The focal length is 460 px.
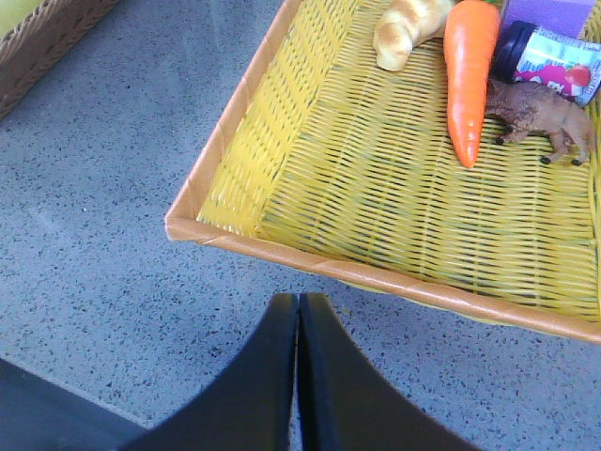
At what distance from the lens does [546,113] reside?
0.343 metres

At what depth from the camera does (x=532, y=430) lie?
0.258 meters

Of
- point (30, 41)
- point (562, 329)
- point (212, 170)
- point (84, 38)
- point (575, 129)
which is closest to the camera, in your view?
point (562, 329)

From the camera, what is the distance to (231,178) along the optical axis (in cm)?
28.2

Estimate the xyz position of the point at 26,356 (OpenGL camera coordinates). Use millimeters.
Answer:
(-165, -86, -284)

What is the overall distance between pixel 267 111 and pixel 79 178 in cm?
15.6

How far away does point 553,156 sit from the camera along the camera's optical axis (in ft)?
1.117

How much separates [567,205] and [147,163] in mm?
306

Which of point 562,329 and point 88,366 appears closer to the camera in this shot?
point 562,329

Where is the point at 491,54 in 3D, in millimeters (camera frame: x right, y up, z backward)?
(151, 124, -363)

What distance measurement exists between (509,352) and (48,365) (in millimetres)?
278

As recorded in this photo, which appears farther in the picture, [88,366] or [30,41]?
[30,41]

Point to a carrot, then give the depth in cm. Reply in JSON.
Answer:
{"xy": [467, 76], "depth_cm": 35.2}

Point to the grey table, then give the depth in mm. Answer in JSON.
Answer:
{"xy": [114, 236], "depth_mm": 329}

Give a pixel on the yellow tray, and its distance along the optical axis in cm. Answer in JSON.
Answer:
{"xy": [283, 255], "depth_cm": 23.1}

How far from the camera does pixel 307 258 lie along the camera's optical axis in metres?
0.229

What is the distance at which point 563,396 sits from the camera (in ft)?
0.875

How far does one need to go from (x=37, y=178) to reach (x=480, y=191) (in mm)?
326

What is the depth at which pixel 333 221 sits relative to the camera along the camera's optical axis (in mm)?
311

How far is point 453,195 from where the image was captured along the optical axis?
32.3 cm
